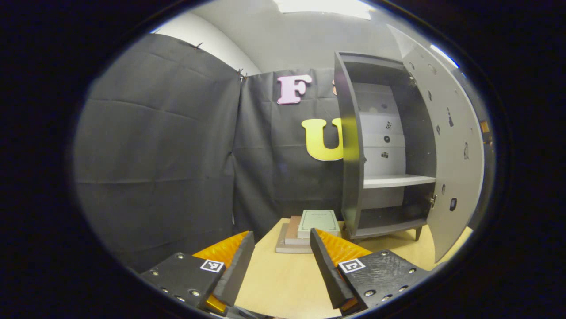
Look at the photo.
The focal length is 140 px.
Does the camera see the dark cabinet at pixel [353, 177] at a greater distance than the point at [315, 167]?
(A) No (B) Yes
A
Would the point at [268, 145] be more than 200 centimeters from the camera in this shot?
(A) No (B) Yes
A
Find which of the white shelf at pixel [398, 180] and the point at [364, 118] lies farther from the camera.
(A) the point at [364, 118] (B) the white shelf at pixel [398, 180]
A
